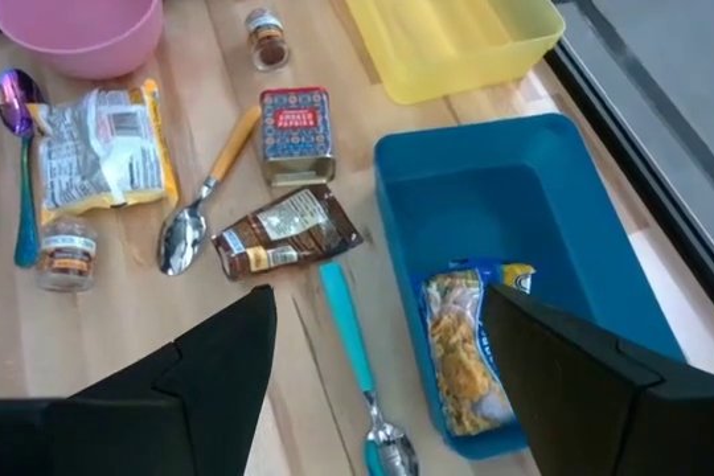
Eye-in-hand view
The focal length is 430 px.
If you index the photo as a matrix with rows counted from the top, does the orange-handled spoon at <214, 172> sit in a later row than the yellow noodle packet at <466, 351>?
No.
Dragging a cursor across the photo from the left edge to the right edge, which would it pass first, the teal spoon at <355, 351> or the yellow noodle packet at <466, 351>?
The teal spoon.
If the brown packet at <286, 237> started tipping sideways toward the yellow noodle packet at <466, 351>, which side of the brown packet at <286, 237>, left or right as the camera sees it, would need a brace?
Right.
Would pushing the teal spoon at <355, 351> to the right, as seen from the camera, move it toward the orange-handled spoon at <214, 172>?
No.
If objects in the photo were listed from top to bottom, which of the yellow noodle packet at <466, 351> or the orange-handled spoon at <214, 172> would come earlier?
The orange-handled spoon.
